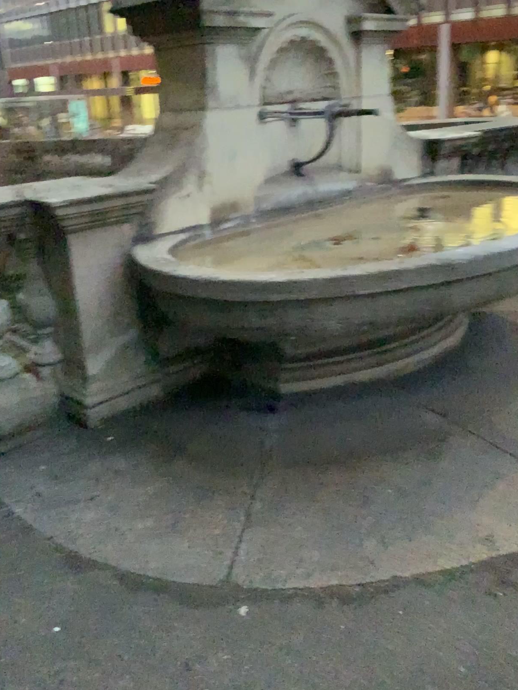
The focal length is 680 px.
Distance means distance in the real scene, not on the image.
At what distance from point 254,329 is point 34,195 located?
108 cm

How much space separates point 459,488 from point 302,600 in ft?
2.68

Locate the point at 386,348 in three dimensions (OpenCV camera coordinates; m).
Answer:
(0.66, 0.02, 3.51)

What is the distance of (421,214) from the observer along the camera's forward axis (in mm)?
4589

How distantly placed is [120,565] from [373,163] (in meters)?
3.05

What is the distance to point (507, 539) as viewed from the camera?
2.28 meters

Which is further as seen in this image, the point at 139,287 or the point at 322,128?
the point at 322,128

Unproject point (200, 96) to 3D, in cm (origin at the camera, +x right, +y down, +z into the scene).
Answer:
(-29, -124, 335)

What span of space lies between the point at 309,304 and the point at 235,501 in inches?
31.0

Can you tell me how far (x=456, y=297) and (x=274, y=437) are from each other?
3.22 feet

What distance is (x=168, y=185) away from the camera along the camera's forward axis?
3213 millimetres

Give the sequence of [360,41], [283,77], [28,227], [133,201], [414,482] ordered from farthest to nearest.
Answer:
1. [360,41]
2. [283,77]
3. [133,201]
4. [28,227]
5. [414,482]

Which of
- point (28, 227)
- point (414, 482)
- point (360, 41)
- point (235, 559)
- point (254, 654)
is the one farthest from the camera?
point (360, 41)

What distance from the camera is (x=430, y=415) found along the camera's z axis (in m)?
3.10

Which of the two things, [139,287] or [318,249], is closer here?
[139,287]

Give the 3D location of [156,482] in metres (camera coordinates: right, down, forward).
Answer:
(-0.40, 0.54, 2.70)

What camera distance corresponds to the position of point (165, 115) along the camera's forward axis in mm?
3485

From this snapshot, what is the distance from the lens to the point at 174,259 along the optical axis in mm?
3304

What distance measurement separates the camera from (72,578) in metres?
2.20

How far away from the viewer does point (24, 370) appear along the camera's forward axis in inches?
123

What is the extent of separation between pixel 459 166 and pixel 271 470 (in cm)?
308

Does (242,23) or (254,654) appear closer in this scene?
(254,654)

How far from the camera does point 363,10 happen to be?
3.97 m
